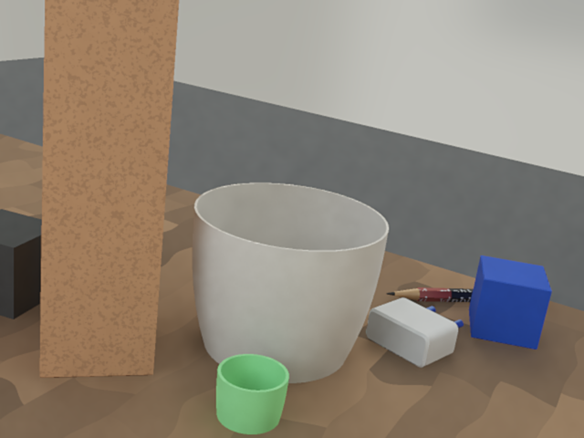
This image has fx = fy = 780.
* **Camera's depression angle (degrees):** 20
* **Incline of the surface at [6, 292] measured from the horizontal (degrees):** 90
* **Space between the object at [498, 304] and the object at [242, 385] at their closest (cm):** 14.0
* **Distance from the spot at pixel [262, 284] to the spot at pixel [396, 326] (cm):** 9.6
